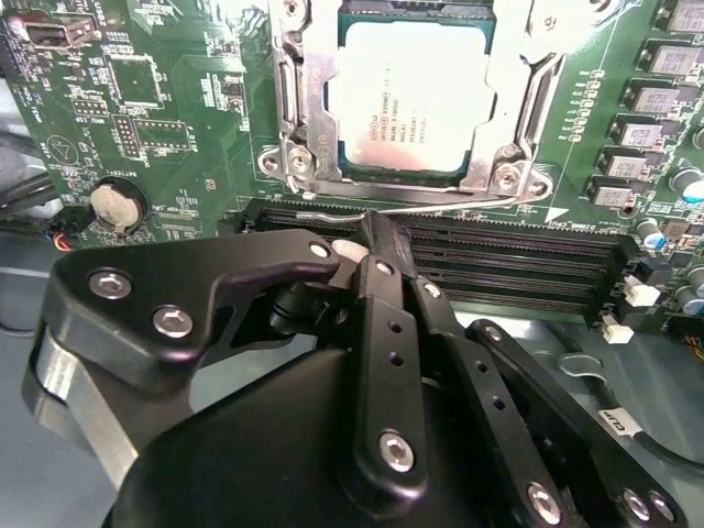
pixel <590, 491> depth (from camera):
3 inches
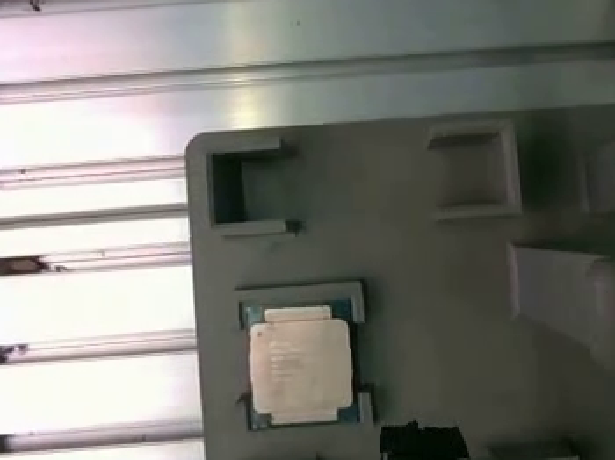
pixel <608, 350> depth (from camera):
7 inches
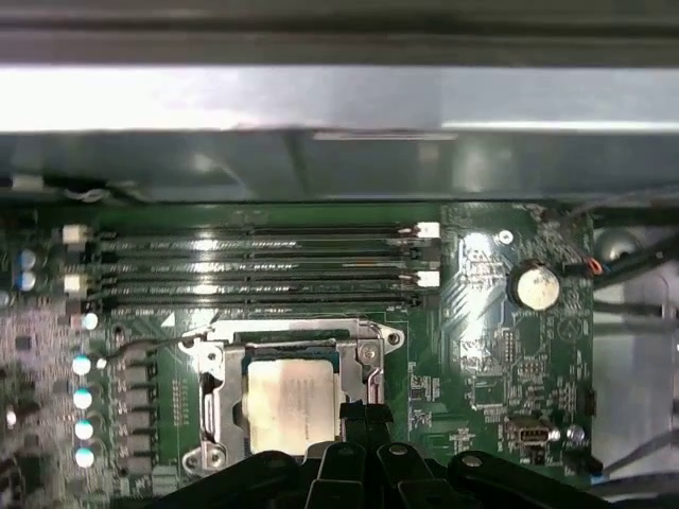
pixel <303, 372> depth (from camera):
7 inches
